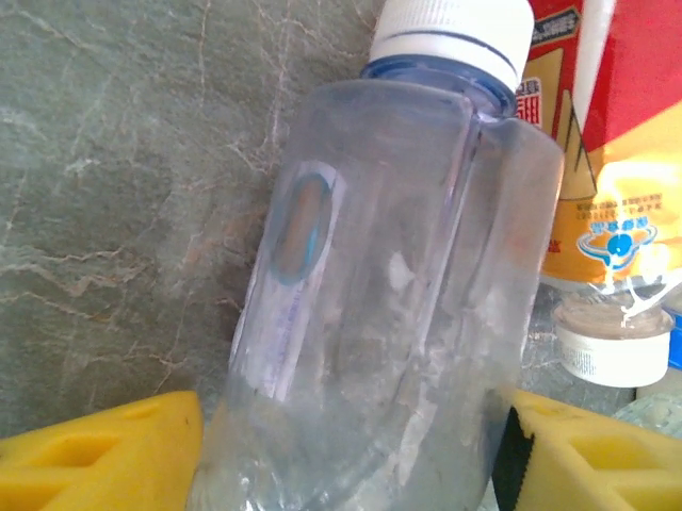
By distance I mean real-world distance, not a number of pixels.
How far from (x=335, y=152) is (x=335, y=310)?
3.0cm

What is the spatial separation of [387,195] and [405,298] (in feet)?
0.06

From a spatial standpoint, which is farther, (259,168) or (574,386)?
(574,386)

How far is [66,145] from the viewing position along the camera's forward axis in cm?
8.2

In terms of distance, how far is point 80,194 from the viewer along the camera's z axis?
0.08 m

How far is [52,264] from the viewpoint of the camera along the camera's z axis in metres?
0.08

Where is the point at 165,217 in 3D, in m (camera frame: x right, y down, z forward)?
(-0.038, -0.009, 0.092)

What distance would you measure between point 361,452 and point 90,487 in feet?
0.14

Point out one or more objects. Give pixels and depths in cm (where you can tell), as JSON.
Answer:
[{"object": "clear bottle", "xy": [405, 287]}, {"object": "orange-red labelled bottle", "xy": [613, 128], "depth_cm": 9.5}]

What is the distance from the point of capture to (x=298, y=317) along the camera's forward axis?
7.8 centimetres

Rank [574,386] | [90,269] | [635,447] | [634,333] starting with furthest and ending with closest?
[574,386], [634,333], [90,269], [635,447]

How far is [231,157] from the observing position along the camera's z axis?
0.10m

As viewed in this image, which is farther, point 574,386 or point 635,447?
point 574,386

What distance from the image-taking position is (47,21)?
0.08 metres

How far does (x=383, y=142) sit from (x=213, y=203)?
0.138 ft

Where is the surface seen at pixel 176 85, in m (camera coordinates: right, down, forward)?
(-0.034, -0.037, 0.090)

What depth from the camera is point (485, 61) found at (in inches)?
3.27

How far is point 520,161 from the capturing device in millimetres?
79
